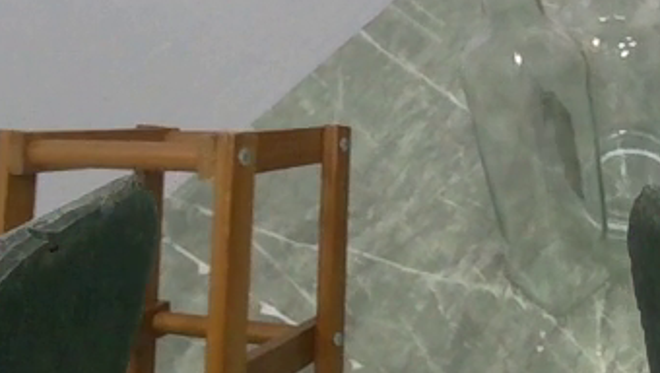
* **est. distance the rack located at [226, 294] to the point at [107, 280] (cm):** 22.9
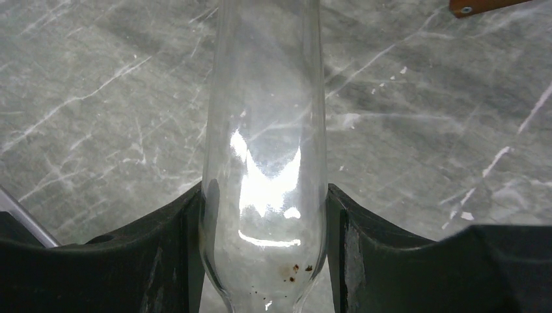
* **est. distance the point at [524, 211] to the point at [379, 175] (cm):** 11.3
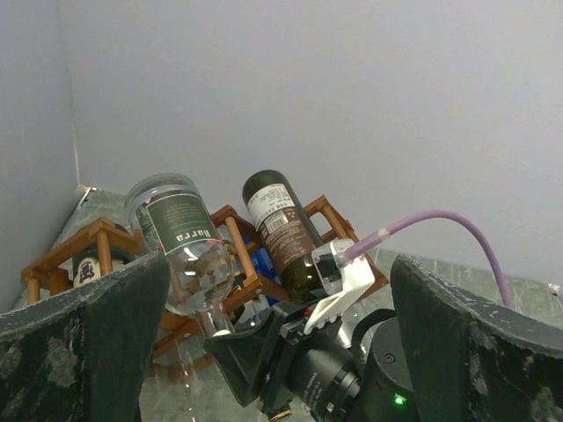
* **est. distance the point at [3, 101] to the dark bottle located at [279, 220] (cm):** 37.9
